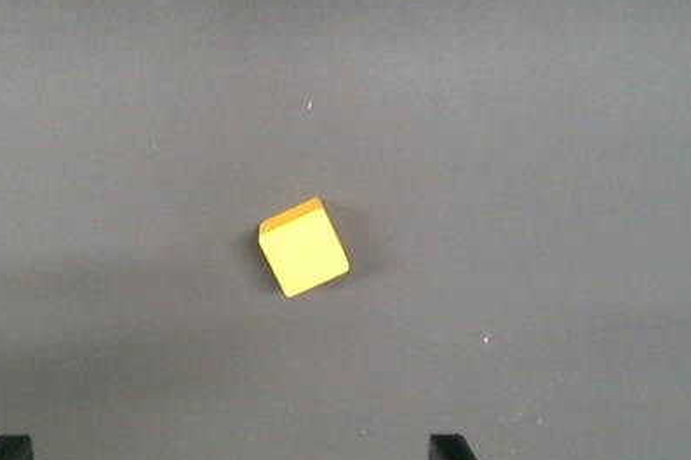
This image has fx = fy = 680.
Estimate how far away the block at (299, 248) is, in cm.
48.3
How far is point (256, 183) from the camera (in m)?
0.52
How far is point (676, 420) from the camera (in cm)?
55.3
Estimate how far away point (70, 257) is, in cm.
53.1
